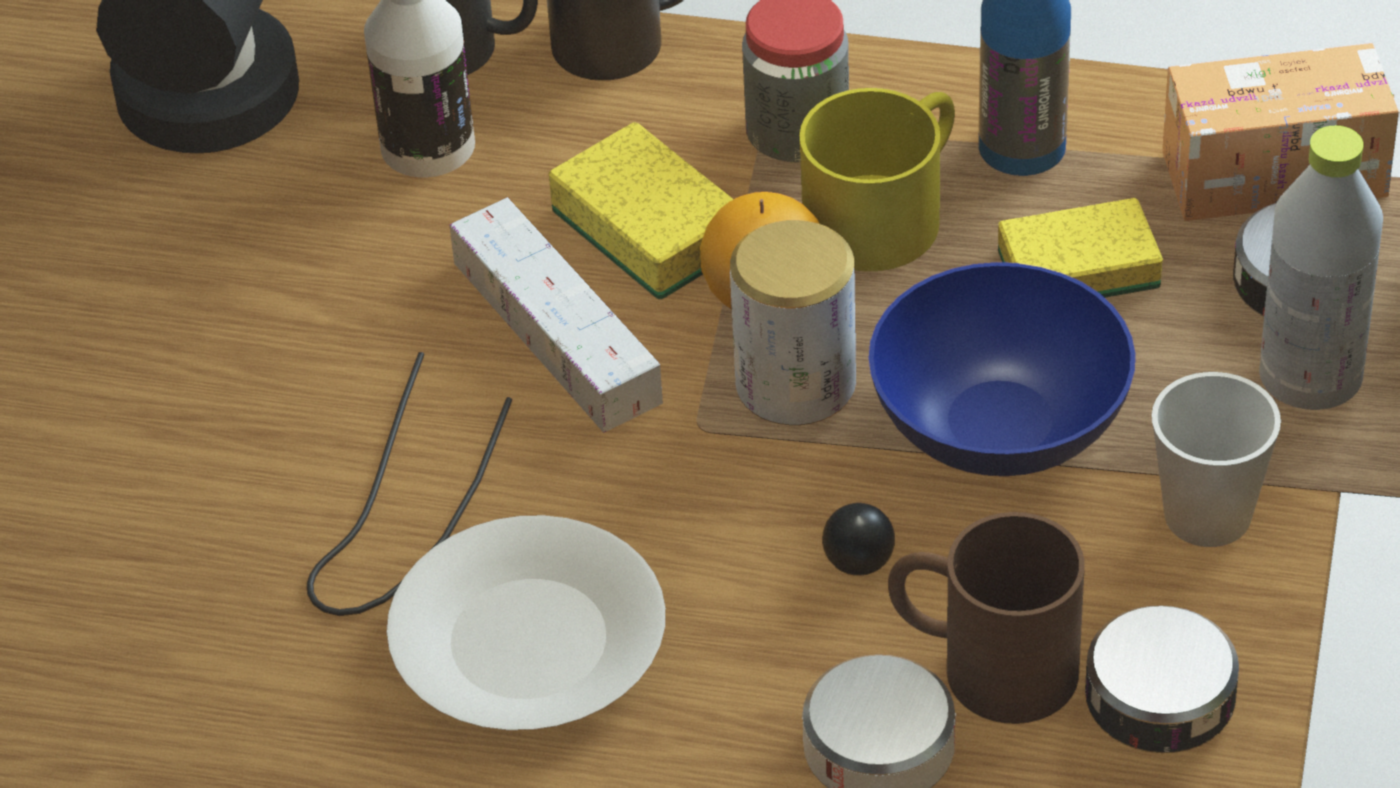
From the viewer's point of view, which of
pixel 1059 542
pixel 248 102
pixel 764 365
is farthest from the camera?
pixel 248 102

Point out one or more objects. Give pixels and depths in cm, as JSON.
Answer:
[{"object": "box", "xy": [1270, 124], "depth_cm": 232.0}, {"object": "mug", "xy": [1003, 644], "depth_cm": 204.9}]

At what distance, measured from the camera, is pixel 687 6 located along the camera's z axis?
3.678 m

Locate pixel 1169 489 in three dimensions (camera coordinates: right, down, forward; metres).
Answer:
(0.273, 0.056, 2.159)

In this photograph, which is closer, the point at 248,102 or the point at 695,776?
the point at 695,776

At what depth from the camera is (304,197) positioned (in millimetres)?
2422

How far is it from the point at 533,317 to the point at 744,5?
143.6 centimetres

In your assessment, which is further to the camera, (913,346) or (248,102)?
(248,102)

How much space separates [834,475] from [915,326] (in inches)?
4.26

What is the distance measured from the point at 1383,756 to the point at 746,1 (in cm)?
108.6

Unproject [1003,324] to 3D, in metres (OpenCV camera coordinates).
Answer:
(0.187, -0.043, 2.283)

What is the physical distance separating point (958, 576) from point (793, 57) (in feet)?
1.383

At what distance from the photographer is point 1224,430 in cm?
218.6

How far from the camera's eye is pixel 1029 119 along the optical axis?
2.370 m

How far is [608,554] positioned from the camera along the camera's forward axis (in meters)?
2.177

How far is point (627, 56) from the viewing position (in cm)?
247.8

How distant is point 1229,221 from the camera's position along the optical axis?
2.369 meters

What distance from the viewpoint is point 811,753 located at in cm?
206.4
